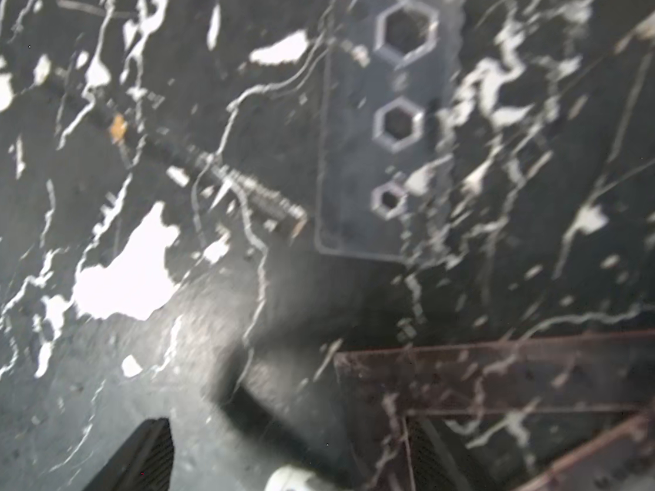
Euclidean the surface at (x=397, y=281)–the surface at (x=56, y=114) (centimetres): 11.3
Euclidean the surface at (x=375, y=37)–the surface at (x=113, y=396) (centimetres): 12.3
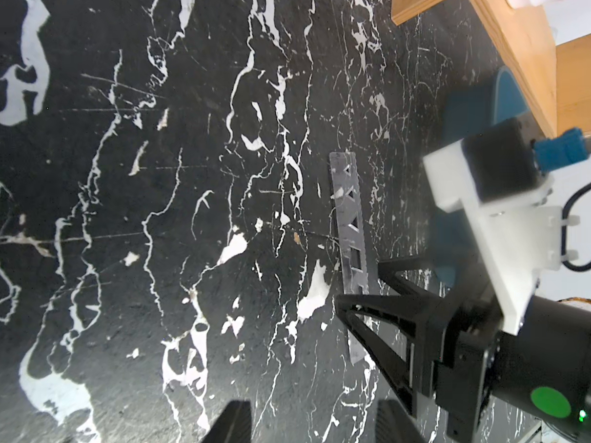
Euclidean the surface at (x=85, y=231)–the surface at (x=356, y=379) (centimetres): 21.5
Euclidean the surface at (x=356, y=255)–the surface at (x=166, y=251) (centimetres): 15.4
